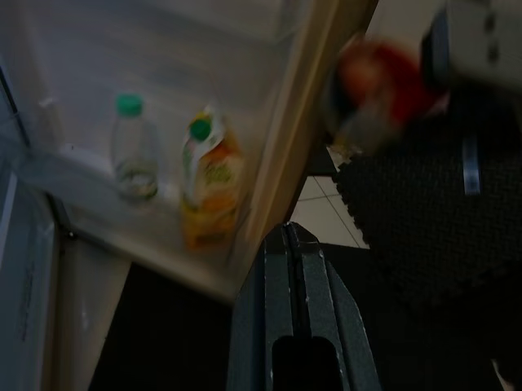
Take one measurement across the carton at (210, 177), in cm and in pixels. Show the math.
Physical size ≈ 6.7 cm
Opposite edges: (183, 177), (243, 177)
Size in the image = 243 - 183 = 60 px
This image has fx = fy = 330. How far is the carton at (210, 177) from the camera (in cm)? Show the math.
Depth = focal length * physical size / size in the image = 330 * 6.7 / 60 = 36.9 cm
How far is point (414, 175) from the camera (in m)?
1.026
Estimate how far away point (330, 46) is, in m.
0.276
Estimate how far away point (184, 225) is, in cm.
42.3
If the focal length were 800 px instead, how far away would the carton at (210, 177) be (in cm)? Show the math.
Depth = focal length * physical size / size in the image = 800 * 6.7 / 60 = 89.3 cm
